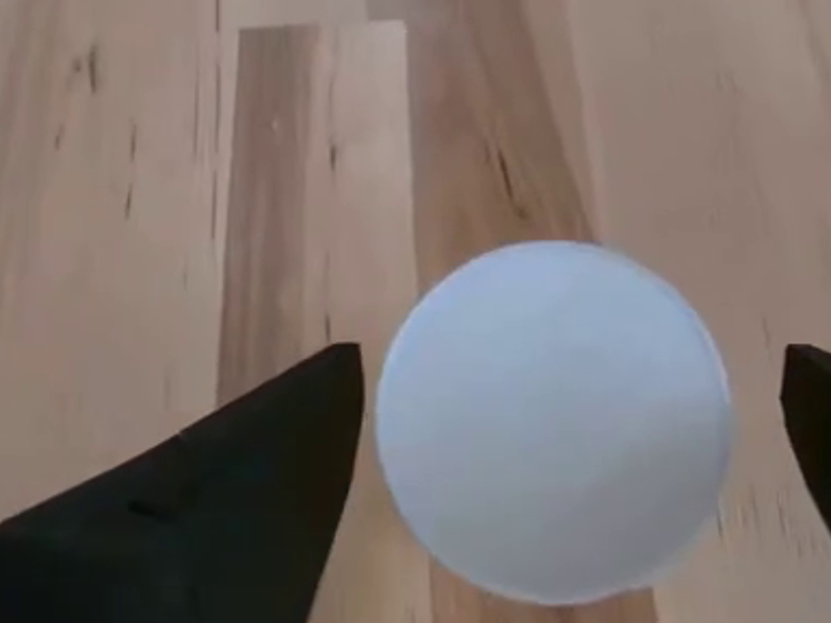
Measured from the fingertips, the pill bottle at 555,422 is 2.4 cm away.
